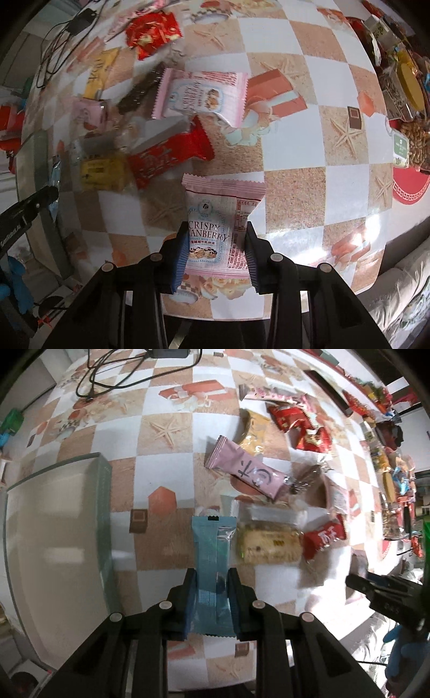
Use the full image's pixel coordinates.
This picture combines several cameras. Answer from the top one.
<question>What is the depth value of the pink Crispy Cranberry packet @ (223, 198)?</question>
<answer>10.9 cm.</answer>
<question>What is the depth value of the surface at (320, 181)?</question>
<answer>15.5 cm.</answer>
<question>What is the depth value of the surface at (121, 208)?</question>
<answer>19.4 cm.</answer>
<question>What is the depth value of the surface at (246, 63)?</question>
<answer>14.7 cm.</answer>
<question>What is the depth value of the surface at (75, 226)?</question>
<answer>21.6 cm.</answer>
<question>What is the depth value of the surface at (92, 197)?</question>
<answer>19.8 cm.</answer>
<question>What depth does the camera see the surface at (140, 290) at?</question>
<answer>5.2 cm.</answer>
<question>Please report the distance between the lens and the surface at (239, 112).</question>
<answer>15.0 cm.</answer>
